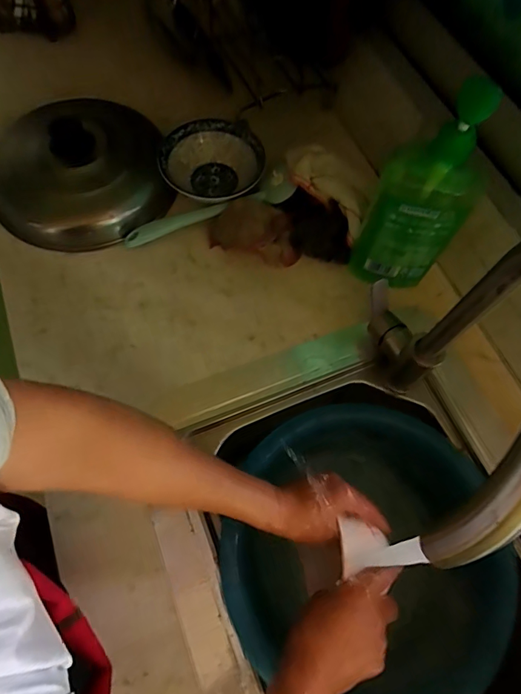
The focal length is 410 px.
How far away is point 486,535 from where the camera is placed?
0.191 m

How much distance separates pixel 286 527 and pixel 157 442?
0.521 feet

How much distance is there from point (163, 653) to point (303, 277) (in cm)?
45.5

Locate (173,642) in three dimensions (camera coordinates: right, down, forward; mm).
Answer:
(-85, 289, 402)

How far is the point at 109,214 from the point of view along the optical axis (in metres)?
0.557

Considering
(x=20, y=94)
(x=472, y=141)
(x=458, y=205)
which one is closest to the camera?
(x=472, y=141)

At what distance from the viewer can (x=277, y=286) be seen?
0.559m

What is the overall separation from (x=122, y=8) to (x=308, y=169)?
0.524 metres

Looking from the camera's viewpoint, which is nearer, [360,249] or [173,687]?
[173,687]

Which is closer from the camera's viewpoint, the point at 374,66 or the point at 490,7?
the point at 490,7

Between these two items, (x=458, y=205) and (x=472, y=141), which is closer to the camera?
(x=472, y=141)

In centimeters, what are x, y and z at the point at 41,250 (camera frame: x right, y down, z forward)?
(-30.2, -13.3, 56.6)

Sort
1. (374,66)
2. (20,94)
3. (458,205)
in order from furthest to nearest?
(20,94) → (374,66) → (458,205)

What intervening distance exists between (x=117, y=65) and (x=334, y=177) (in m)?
0.560

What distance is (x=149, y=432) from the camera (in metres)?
0.325

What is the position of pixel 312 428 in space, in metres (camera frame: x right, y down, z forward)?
(0.063, 0.097, 0.491)

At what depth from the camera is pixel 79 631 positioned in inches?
12.99

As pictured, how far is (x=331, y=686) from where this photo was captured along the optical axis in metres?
0.320

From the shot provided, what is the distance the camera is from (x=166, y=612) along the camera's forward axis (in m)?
0.413

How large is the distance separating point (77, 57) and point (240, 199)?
0.507m

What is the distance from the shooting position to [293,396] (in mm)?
511

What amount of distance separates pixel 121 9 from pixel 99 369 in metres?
0.678

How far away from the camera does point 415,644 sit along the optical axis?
0.436 m
